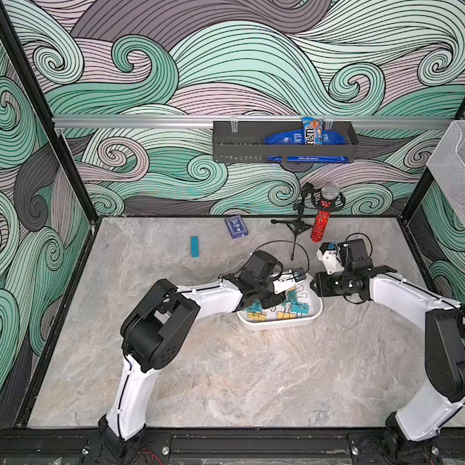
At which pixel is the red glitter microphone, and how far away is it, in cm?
(330, 193), 92.4 cm
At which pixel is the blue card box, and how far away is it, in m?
(237, 228), 1.180 m
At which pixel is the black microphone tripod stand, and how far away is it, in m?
(310, 197), 0.972 m
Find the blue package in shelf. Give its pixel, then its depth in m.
(289, 137), 0.949 m
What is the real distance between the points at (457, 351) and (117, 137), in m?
1.012
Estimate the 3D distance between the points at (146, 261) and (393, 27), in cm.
95.8
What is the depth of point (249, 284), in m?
0.785
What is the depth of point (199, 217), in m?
1.247
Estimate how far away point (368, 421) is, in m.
0.794
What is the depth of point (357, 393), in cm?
83.8
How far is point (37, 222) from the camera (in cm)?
94.6
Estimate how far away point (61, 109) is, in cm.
96.4
